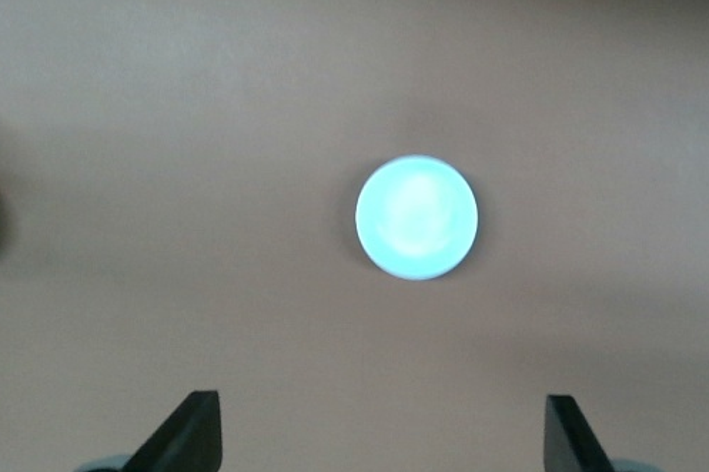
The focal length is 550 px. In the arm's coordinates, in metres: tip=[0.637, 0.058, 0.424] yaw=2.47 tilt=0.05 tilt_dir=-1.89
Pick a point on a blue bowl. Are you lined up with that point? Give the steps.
Blue bowl: at (417, 217)
Spot straight below the gripper: (417, 233)
Error right in the picture ≈ 0.001 m
Error up in the picture ≈ 0.017 m
Picture right, in the arm's axes = (cos(yaw), sin(yaw)) = (cos(2.47), sin(2.47)) = (-0.783, 0.622)
Picture up, in the arm's axes = (-sin(yaw), cos(yaw)) = (-0.622, -0.783)
Move = error right × picture right + error up × picture up = 0.001 × (-0.783, 0.622) + 0.017 × (-0.622, -0.783) = (-0.011, -0.013) m
Target = tip + move = (0.637, 0.058) + (-0.011, -0.013) = (0.626, 0.045) m
Length of the move = √((-0.011)² + (-0.013)²) = 0.017 m
Lined up (within 0.02 m)? 0.017 < 0.02, so yes
